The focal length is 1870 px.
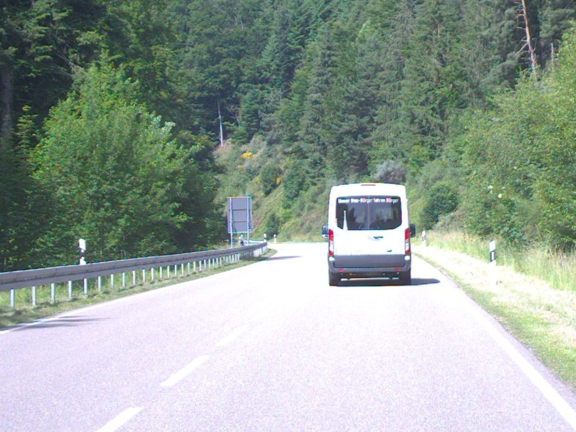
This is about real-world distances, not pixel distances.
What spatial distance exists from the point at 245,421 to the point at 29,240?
36847 mm

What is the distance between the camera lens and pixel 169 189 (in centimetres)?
7659

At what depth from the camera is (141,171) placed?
233ft

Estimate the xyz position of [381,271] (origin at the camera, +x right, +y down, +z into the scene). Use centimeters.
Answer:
(219, 129, 4380)

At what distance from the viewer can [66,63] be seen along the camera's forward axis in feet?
261

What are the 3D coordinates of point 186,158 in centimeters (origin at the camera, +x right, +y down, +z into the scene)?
(-414, -236, 7677)

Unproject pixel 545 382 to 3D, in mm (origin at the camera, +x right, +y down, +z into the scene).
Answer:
(2478, 1590, 17953)

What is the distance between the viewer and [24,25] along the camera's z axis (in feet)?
255

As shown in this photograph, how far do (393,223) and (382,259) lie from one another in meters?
0.91

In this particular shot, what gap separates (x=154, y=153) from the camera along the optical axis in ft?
232

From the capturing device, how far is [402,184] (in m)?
44.0

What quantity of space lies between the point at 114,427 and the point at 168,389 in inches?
125

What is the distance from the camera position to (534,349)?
22.4 m

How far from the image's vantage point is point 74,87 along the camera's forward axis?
263 ft

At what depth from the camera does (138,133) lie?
229 ft

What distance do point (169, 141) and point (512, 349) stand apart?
55.4 meters
